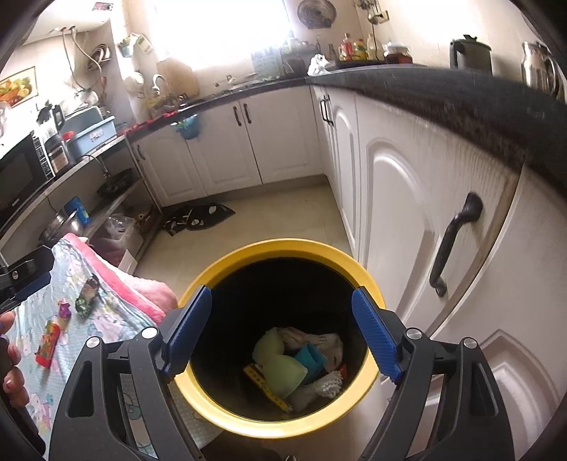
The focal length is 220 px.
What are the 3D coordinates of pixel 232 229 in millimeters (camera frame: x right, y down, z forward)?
(-297, -20, 1293)

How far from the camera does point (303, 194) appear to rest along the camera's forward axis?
1.403m

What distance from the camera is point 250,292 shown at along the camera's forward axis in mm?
353

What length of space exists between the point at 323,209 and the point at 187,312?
1.205 meters

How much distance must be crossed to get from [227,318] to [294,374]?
14.7cm

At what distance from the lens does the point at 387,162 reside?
12.16 inches

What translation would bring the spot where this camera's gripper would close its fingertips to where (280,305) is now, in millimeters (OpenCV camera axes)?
(-3, 95, 253)

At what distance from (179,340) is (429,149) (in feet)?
0.840

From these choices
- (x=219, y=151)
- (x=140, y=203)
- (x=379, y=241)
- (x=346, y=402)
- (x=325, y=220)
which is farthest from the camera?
(x=140, y=203)

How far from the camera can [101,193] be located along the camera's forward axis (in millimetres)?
1112

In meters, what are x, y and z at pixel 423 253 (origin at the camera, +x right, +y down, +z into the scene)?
(0.180, 0.026, 0.234)

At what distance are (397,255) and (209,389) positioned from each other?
350mm

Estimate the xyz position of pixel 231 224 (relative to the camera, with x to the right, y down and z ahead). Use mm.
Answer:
(-314, -52, 1339)

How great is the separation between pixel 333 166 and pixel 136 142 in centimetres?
132.4

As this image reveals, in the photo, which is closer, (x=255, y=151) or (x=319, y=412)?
(x=319, y=412)

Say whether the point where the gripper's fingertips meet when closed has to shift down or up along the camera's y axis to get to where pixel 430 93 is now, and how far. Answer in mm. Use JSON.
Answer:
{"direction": "up", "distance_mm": 138}

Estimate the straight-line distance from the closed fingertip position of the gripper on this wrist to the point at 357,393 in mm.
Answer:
132

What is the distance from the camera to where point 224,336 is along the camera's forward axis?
0.330 metres

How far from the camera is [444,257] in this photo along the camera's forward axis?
0.500 feet

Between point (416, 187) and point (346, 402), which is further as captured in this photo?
point (416, 187)

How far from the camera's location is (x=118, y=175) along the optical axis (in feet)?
4.011

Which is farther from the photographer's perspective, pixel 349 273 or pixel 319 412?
pixel 349 273

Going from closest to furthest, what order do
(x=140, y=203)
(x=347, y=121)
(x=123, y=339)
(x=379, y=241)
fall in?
(x=123, y=339) → (x=379, y=241) → (x=347, y=121) → (x=140, y=203)

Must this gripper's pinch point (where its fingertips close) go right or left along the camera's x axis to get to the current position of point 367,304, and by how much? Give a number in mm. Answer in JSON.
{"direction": "right", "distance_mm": 40}

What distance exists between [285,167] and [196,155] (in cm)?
58.7

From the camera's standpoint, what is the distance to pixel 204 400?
0.171m

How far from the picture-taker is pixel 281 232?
118.2 centimetres
